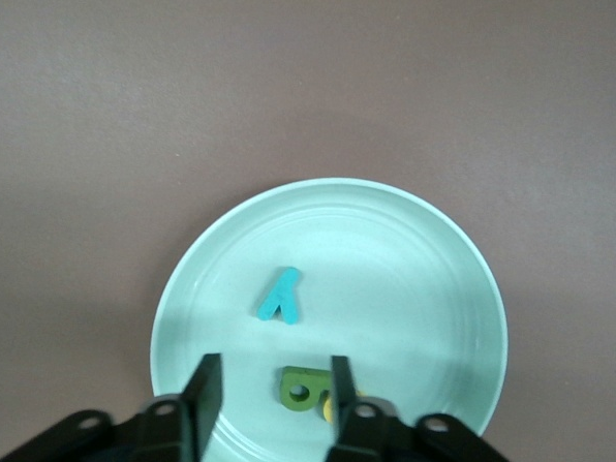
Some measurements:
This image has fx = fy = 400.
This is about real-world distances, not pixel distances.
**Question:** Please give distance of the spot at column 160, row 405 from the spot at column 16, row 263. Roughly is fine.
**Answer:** 17 cm.

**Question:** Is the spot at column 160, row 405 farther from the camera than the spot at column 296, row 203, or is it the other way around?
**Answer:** The spot at column 296, row 203.

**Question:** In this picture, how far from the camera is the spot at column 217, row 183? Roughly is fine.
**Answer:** 23 cm.

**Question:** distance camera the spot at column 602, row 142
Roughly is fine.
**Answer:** 25 cm.

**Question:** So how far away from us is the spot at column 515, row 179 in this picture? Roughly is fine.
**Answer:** 25 cm.

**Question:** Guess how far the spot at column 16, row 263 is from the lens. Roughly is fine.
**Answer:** 23 cm.

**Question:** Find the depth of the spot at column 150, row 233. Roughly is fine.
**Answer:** 23 cm.

